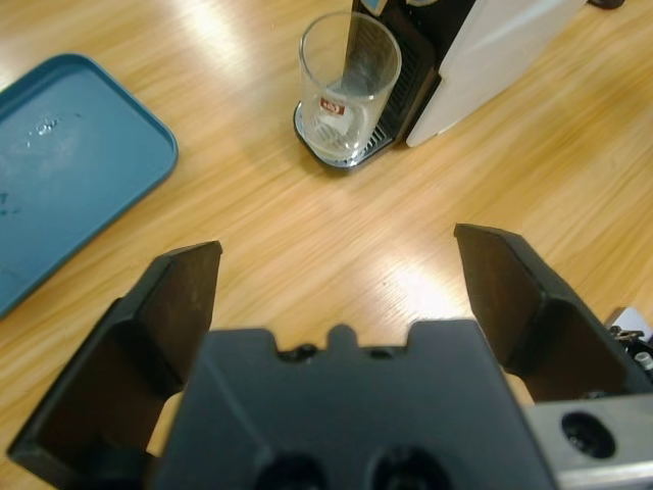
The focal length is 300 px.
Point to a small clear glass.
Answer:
(347, 83)

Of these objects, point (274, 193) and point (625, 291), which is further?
point (625, 291)

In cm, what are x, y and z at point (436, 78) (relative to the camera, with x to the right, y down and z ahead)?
(7.6, -13.8, 22.4)

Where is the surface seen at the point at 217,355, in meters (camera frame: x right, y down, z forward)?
(-0.021, 0.017, 0.056)

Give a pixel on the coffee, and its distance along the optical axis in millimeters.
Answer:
[337, 134], 241 millimeters

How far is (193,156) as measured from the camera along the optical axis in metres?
0.287

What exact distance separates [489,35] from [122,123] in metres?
0.313

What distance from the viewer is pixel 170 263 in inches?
3.56

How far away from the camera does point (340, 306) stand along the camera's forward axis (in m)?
0.280

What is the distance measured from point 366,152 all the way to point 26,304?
1.049ft

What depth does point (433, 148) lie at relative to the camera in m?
0.327

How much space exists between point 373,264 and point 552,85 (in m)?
0.330

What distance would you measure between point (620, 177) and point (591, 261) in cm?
12.4

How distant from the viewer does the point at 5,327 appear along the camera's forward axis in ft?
0.779

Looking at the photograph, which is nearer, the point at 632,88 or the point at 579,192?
the point at 579,192

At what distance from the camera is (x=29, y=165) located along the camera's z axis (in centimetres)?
26.3

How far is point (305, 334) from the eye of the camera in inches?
10.66

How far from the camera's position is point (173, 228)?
27.2 cm

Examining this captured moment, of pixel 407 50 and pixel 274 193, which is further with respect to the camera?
pixel 274 193
